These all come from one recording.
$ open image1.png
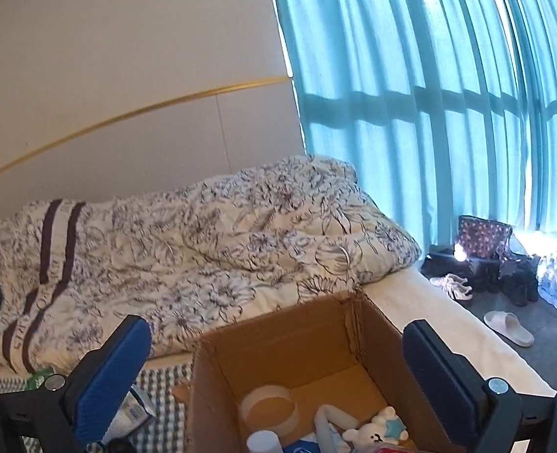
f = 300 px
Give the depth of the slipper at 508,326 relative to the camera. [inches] 40.0
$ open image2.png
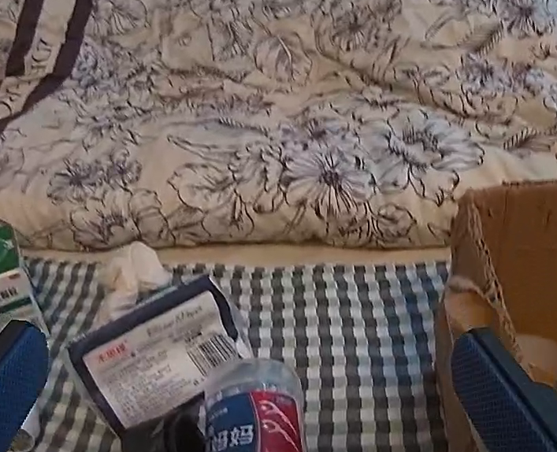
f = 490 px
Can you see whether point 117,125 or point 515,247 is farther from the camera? point 117,125
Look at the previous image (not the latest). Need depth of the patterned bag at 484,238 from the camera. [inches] 60.4
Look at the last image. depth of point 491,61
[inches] 21.8
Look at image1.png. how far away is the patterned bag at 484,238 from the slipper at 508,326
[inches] 26.6
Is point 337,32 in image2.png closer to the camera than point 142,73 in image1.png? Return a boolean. true
